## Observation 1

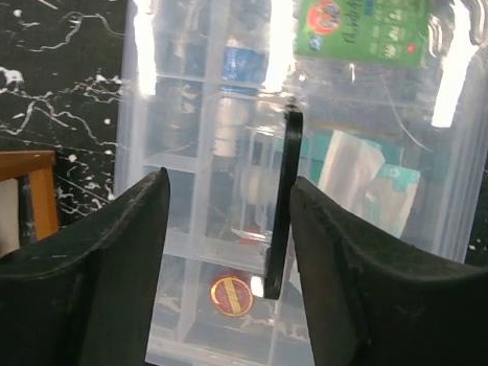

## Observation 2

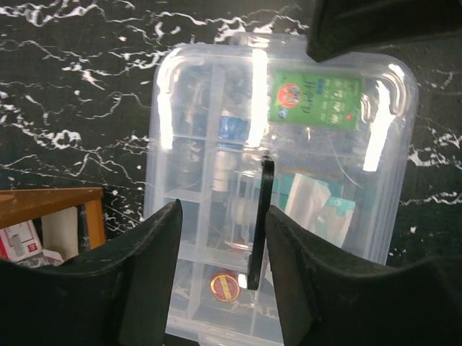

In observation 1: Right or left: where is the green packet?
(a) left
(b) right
b

